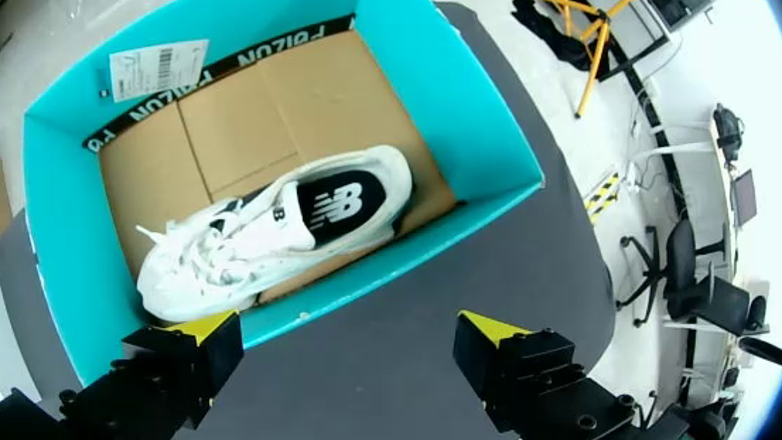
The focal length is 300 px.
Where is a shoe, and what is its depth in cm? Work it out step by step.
Location: (232, 251)
Edge pixels: (259, 192), (291, 277)
Apparent size = sqrt((291 - 259)**2 + (277 - 192)**2) = 91 px
Real size ~ 7.3 cm
Distance = focal length * real size / apparent size = 300 * 7.3 / 91 = 24.1 cm
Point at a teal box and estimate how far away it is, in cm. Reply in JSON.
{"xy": [465, 123], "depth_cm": 25.5}
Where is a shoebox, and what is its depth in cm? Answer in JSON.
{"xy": [340, 61], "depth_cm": 34.9}
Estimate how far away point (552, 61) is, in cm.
136.6
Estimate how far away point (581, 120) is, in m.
1.333
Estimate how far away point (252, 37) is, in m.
0.287
